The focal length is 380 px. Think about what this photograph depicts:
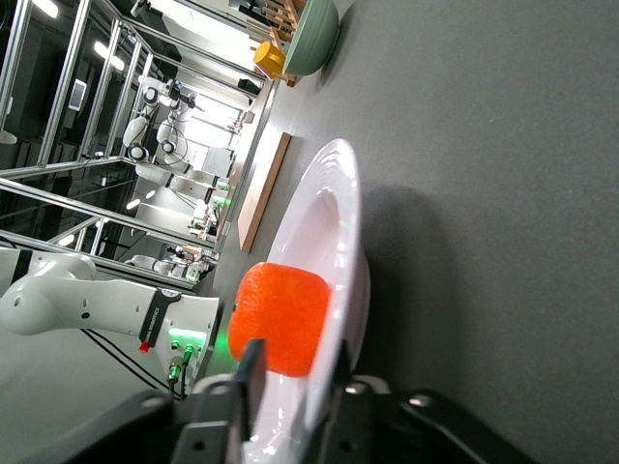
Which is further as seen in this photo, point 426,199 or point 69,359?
point 69,359

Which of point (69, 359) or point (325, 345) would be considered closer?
point (325, 345)

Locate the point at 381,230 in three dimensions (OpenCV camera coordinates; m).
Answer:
(0.040, -0.002, 0.219)

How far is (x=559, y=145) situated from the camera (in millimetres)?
120

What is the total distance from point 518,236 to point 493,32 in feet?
0.363

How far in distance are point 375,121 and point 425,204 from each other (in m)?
0.127

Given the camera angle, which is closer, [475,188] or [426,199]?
[475,188]

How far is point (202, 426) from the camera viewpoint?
9.5 cm

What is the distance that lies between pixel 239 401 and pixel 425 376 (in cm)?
7.1

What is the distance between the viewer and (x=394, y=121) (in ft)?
0.837

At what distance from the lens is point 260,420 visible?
237 millimetres

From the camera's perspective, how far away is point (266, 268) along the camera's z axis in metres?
0.211

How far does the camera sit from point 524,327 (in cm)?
11.1

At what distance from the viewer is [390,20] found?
337mm

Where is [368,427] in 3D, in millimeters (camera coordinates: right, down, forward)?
(14, 49, 94)

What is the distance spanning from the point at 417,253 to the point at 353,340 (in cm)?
5.1

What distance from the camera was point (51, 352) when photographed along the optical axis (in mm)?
766
